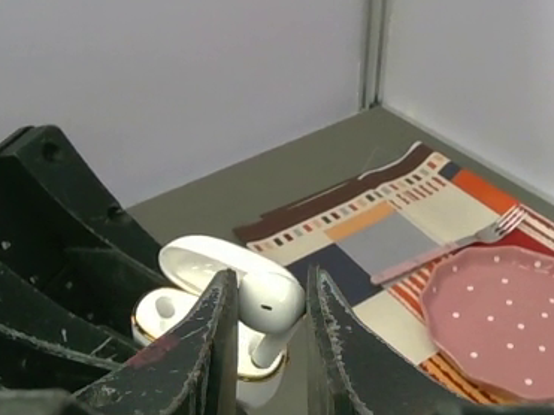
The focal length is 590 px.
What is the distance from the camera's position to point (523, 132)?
0.774 meters

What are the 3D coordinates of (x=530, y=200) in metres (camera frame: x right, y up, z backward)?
(0.329, 0.009, -0.749)

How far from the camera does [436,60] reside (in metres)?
0.855

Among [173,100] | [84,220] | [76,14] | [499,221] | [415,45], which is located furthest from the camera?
[415,45]

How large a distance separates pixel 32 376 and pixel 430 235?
564 mm

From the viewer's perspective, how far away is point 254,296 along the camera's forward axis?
0.149 m

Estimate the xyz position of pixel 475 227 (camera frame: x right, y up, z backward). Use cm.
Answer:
(23.9, -2.4, -69.8)

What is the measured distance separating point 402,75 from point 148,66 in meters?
0.408

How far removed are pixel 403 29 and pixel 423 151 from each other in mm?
201

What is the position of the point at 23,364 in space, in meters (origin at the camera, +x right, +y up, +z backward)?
(-0.083, -0.052, -0.193)

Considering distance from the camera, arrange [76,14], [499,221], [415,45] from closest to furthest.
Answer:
[76,14] < [499,221] < [415,45]

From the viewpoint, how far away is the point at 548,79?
71.5 centimetres

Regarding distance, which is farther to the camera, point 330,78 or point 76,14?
point 330,78

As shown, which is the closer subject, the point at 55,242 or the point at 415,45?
the point at 55,242

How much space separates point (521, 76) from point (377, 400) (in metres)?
0.760

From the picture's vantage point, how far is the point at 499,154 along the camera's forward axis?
0.820 meters

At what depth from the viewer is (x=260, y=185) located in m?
0.785

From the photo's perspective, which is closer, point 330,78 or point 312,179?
point 312,179

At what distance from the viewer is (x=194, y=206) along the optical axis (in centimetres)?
75.3

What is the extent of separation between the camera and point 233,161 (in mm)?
890

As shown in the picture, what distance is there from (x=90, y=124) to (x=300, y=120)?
33.8 centimetres

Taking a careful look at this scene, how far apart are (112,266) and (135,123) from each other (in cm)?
57.7

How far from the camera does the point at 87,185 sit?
21.8 cm
